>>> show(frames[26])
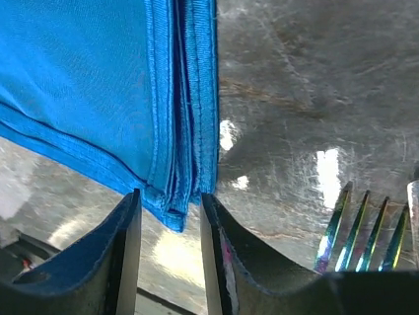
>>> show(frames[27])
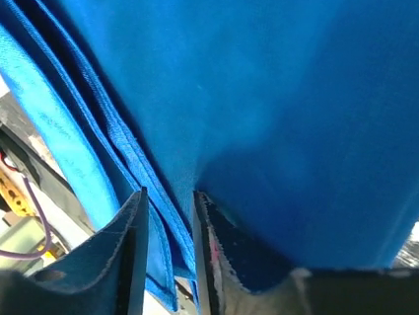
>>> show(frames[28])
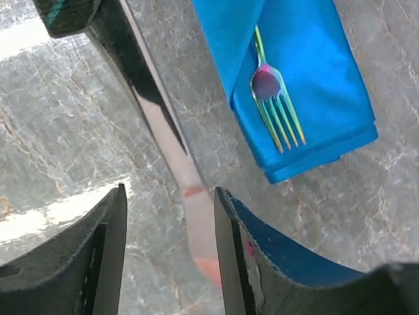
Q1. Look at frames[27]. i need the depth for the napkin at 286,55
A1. About 7.8 centimeters

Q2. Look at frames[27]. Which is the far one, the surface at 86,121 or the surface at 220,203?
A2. The surface at 86,121

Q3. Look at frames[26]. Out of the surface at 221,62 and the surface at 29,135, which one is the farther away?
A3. The surface at 29,135

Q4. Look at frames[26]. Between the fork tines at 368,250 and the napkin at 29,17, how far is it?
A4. About 13.8 centimeters

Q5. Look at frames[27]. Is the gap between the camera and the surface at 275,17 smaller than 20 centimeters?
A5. Yes

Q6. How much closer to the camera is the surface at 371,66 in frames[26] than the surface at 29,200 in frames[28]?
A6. 19.7 centimeters

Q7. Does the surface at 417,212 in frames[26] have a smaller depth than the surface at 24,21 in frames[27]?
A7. Yes

